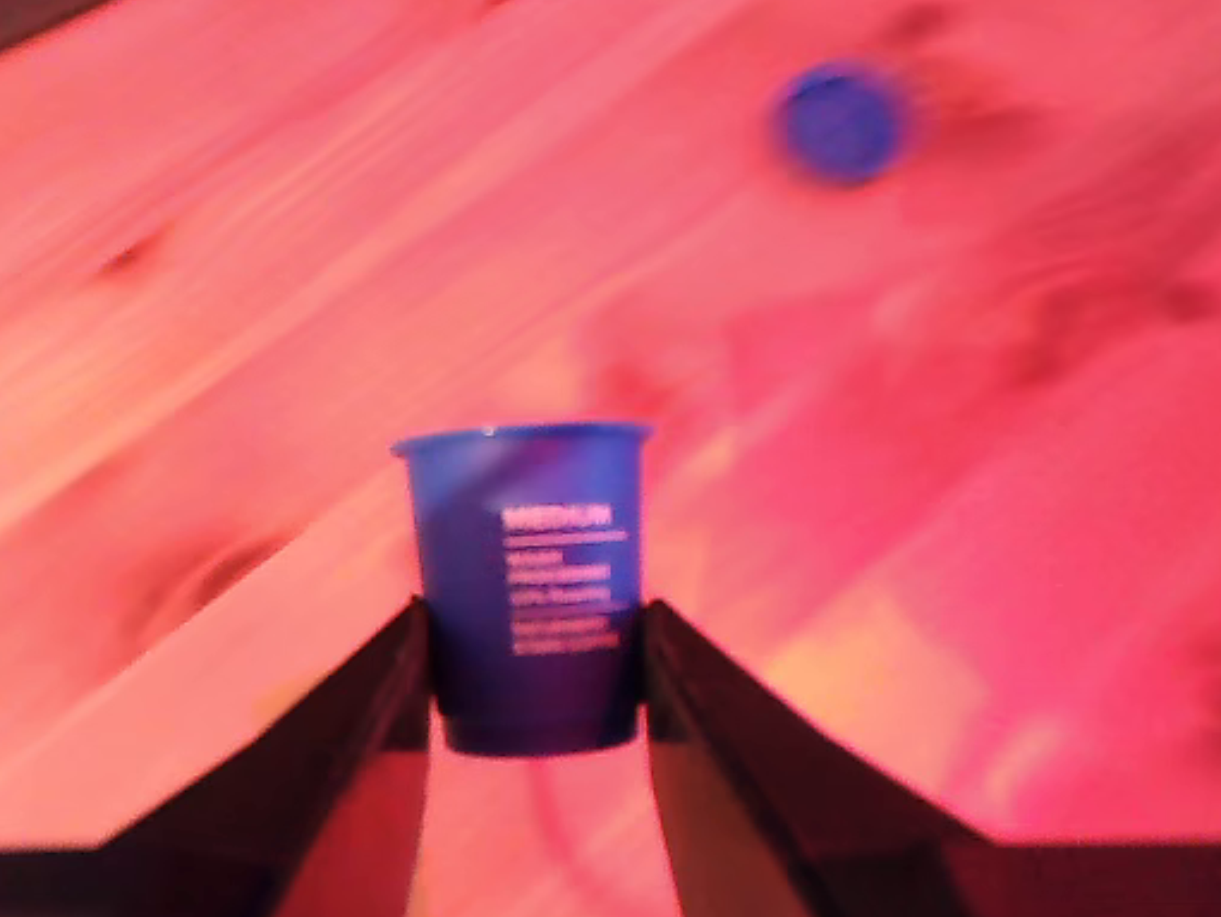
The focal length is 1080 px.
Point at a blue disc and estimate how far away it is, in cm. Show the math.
Position in the image: (841, 113)
Edge pixels: (781, 124), (903, 124)
Span in the image = 903 - 781 = 122 px
Physical span ≈ 3.4 cm
Distance = focal length * physical span / span in the image = 1080 * 3.4 / 122 = 30.1 cm
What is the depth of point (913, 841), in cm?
7.5
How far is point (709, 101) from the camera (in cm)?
31.0
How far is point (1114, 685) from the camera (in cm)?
24.7
